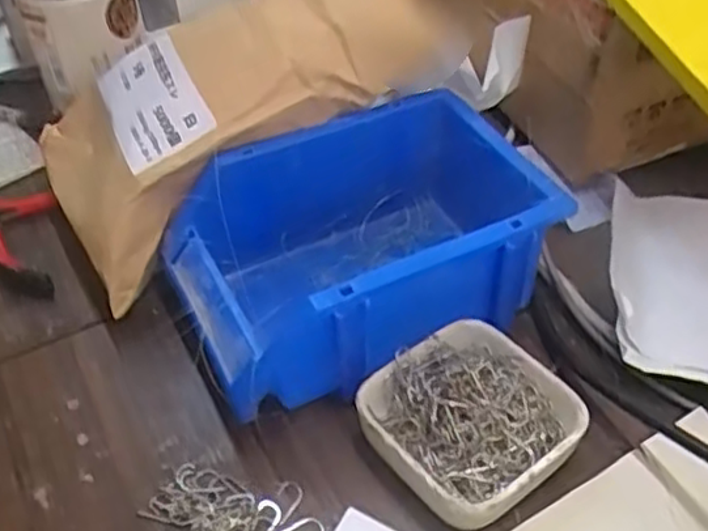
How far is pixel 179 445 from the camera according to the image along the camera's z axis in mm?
379

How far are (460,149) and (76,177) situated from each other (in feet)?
0.722

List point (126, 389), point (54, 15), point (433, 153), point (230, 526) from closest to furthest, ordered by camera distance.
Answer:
1. point (230, 526)
2. point (126, 389)
3. point (433, 153)
4. point (54, 15)

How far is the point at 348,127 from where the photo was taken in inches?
16.83

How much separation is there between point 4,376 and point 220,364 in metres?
0.123

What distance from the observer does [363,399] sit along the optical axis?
35.8 cm

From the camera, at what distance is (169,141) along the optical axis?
0.413 metres

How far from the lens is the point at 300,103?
0.414m

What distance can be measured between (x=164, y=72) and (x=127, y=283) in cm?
11.4

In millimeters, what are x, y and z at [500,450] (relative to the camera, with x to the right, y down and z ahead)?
(63, 79, 340)

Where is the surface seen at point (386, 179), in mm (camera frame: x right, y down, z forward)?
(19, -50, 458)

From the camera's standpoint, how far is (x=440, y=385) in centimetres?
36.4

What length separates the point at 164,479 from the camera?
366 mm

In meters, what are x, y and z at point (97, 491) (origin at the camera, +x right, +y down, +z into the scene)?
(-0.116, 0.102, 0.363)

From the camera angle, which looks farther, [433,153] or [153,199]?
[433,153]

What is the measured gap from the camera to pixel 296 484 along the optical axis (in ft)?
1.188

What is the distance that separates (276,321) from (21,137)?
0.303 m

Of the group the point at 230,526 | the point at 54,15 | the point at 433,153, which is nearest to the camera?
the point at 230,526

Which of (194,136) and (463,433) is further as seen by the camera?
(194,136)

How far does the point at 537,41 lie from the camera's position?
0.474 metres

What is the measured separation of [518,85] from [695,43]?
0.151 metres

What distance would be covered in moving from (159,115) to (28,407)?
0.525ft
